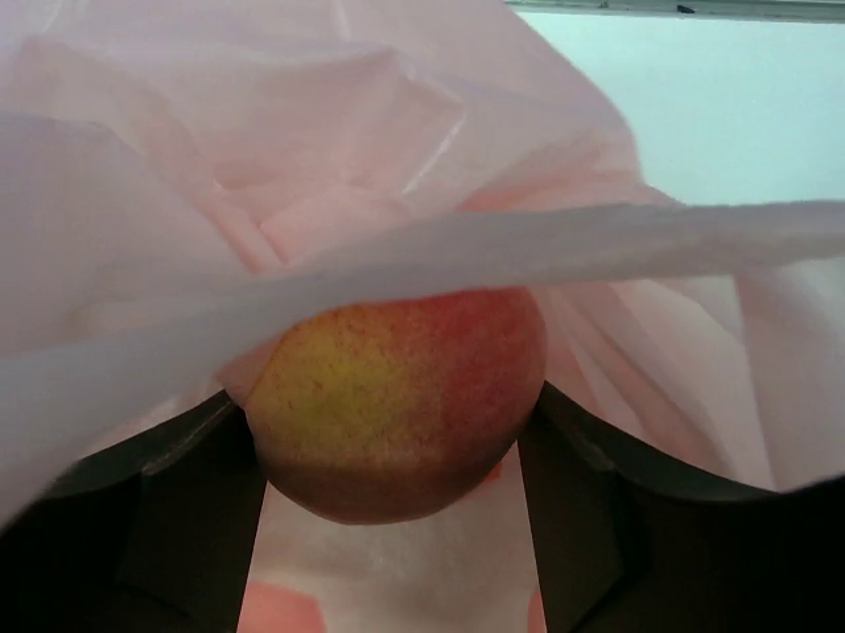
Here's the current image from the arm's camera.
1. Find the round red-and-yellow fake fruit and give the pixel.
(396, 396)
